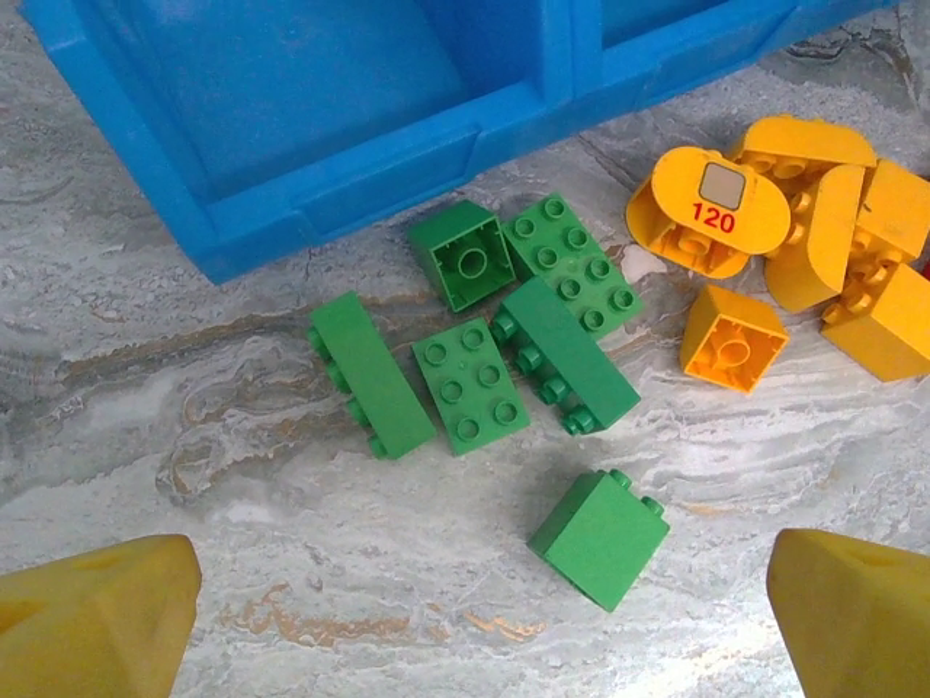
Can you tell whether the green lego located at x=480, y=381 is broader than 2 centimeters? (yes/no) Yes.
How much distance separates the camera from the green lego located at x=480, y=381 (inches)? 8.8 inches.
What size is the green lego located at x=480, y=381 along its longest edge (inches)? 1.9 inches.
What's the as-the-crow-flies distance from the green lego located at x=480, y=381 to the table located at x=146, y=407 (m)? 0.136 meters.
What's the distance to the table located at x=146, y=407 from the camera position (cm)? 22.9 centimeters.
